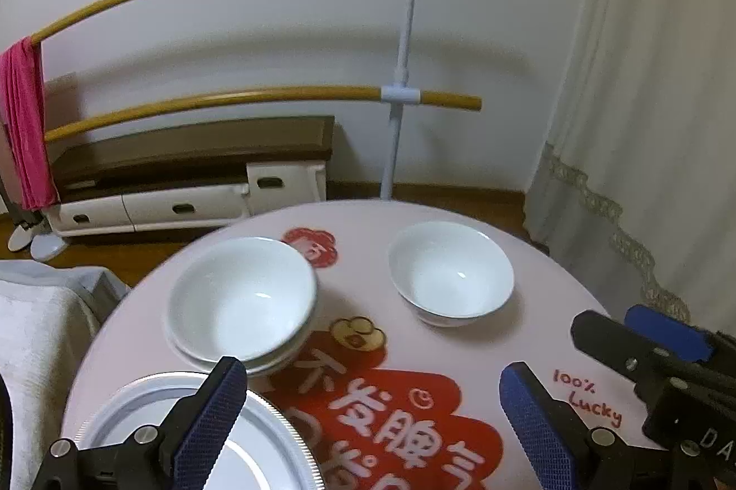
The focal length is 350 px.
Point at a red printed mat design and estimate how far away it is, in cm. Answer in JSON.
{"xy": [398, 449], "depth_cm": 27.1}
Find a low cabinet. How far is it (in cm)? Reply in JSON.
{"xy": [185, 180], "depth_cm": 125.3}
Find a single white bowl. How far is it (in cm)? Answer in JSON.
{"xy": [452, 273], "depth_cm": 38.0}
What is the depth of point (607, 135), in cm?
97.6
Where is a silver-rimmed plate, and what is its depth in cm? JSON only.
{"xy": [237, 485], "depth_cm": 22.3}
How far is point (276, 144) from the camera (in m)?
1.209
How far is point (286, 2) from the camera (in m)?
1.032
